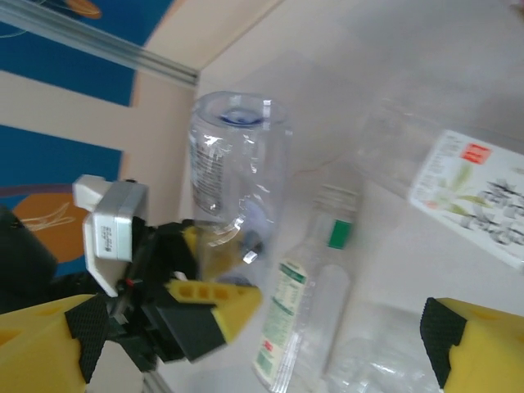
If you subtract the horizontal image position of the white-labelled bottle at pixel 483,196 from that of the green-labelled bottle at pixel 304,315, measured from the left edge, is the result positive? Answer: No
Seen from the wrist camera, if a straight sideways move brings the gripper against the white-labelled bottle at pixel 483,196, which side of the white-labelled bottle at pixel 483,196, right or left, stays untouched? Answer: Right
Suppose scene points in front of the lens get negative z values. Which object's z is the minimum of the two, the green-labelled bottle at pixel 304,315 or the white-labelled bottle at pixel 483,196? Answer: The green-labelled bottle
